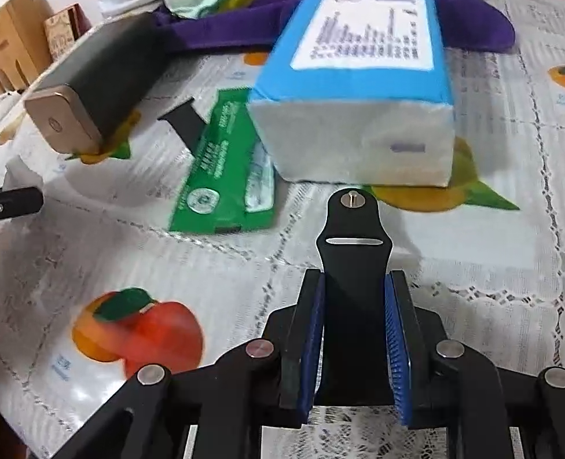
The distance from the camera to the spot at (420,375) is 2.8 inches.
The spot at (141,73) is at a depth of 10.9 inches.
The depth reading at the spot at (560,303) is 4.4 inches.
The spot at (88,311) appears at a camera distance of 6.9 inches.
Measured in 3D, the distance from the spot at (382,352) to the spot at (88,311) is 6.1 inches.
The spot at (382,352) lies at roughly 4.3 inches from the camera.
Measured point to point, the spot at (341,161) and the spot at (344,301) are 2.9 inches apart.
